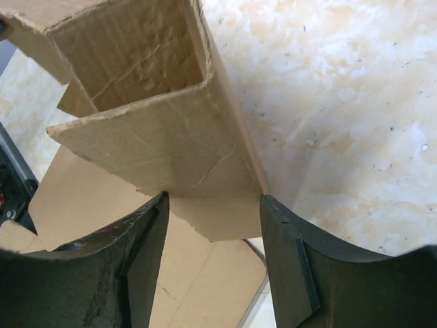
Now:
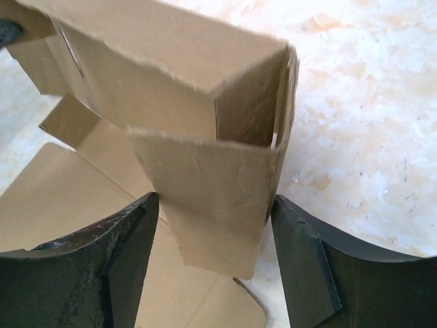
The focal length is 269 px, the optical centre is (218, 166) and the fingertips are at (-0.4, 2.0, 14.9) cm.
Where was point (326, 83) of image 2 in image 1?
[349, 20]
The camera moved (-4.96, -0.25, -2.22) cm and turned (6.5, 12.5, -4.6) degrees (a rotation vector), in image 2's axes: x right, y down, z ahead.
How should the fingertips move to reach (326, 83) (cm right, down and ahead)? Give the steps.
In image 1: (349, 20)
Lens distortion: small
With the camera's turn undone = (349, 20) rotated by (-6.5, -12.5, 4.6) degrees = (287, 74)
Shift in x = 287 − 326 = -39 px
Pixels from centre = 287 − 218 = 69 px
Depth = (focal length × move right − pixels from centre × move ahead) / shift = (269 × (-4.96) − 69 × (-2.22)) / (-39) = (-1334.24 − (-153.18)) / (-39) = -1181.06 / (-39) = 30.3 cm
Right of the camera ≈ 12.3 cm
Down from the camera ≈ -9.5 cm
From the fingertips = (right, down, depth) − fingertips = (12.3, -9.5, 30.3) − (-0.4, 2.0, 14.9) = (12.7, -11.5, 15.4) cm
Would the fingertips close on that exact spot? no
